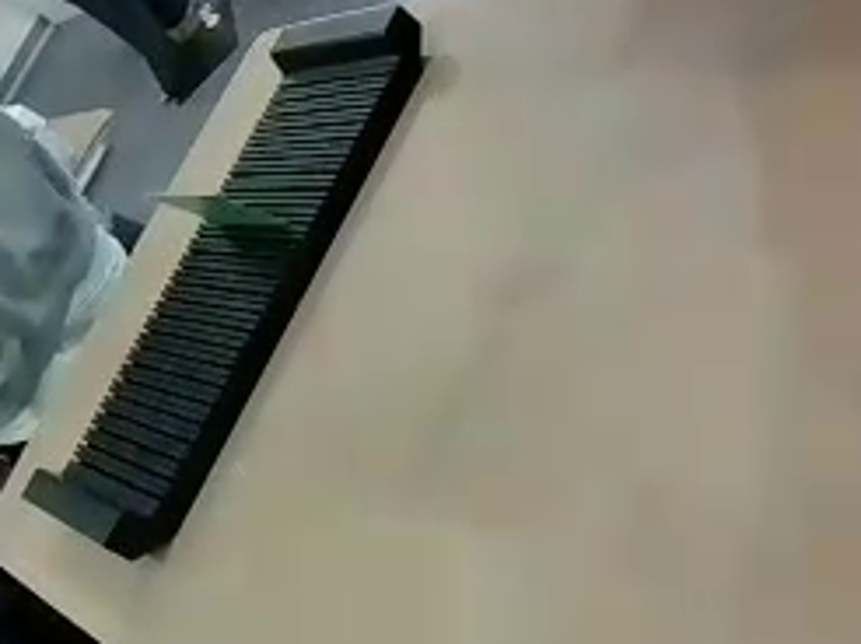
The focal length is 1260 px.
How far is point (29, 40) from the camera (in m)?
5.108
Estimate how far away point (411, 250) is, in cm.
87.3
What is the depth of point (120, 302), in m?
1.172
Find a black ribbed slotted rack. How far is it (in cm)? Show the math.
Position in the image: (124, 495)
Edge pixels: (88, 533), (382, 12)
Apparent size = √((382 − 88)² + (533 − 12)²) = 598 px
Physical size ≈ 47.7 cm
Depth = focal length × physical size ÷ apparent size = 1260 × 47.7 ÷ 598 = 100.5 cm
